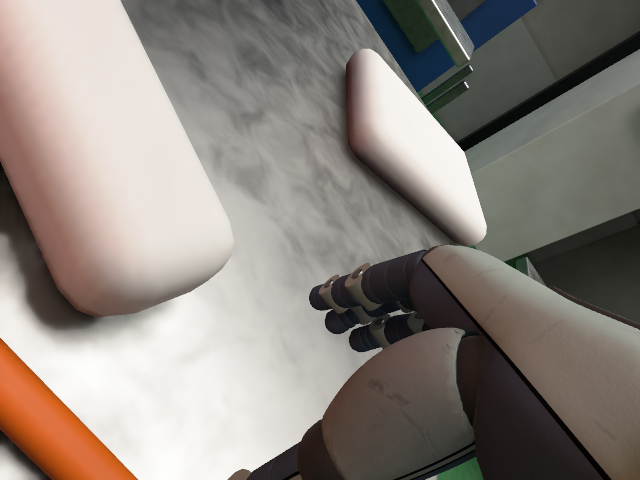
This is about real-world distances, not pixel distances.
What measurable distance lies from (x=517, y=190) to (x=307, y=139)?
10.733 feet

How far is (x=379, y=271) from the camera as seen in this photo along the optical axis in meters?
0.140

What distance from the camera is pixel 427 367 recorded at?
0.076 m

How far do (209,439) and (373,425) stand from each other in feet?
0.741

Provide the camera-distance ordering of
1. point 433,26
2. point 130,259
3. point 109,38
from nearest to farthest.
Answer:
point 130,259 < point 109,38 < point 433,26

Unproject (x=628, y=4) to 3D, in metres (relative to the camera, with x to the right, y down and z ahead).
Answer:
(2.946, -2.249, 3.830)

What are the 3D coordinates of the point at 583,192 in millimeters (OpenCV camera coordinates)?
(2082, -375, 3169)

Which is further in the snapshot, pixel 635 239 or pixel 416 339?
pixel 635 239

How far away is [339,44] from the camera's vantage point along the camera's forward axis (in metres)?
0.780

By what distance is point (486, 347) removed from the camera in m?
0.073

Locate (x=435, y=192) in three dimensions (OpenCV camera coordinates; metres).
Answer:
(0.187, -0.077, 0.648)

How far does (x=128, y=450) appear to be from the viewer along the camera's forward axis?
0.747 feet

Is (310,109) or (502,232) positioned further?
(502,232)

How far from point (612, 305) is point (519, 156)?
2035 millimetres

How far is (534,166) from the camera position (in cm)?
319.8

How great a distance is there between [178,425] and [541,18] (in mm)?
5110

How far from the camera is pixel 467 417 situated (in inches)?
2.84

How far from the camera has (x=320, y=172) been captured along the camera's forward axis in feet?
1.700

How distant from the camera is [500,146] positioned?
349.0cm

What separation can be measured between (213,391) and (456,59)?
2437 millimetres

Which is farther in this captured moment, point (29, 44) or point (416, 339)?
point (29, 44)

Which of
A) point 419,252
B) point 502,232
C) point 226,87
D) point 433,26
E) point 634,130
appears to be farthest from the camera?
point 502,232

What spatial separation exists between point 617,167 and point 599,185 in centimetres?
17.1
